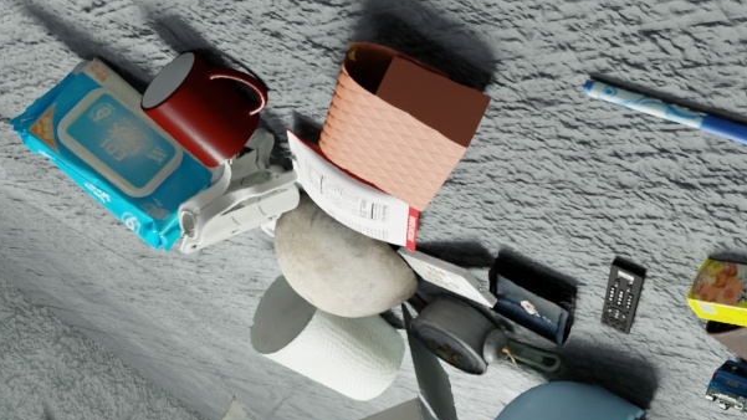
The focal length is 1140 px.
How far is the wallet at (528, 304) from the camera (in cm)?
113.5
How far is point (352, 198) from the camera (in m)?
1.087
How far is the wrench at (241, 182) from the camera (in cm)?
125.8
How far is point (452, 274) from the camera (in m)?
1.167
